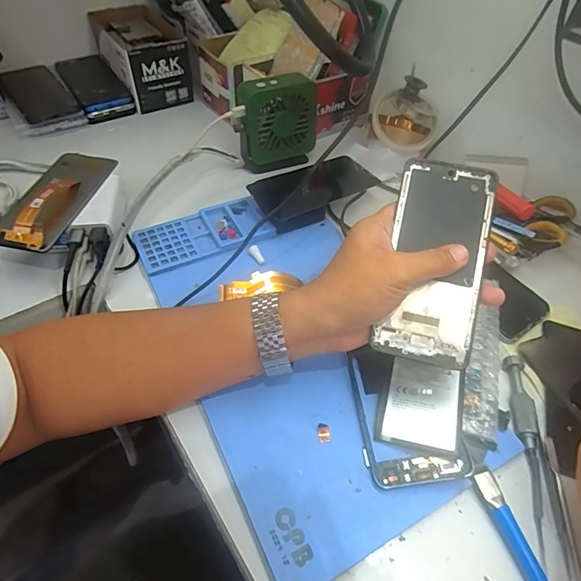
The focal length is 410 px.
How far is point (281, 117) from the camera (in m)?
0.51
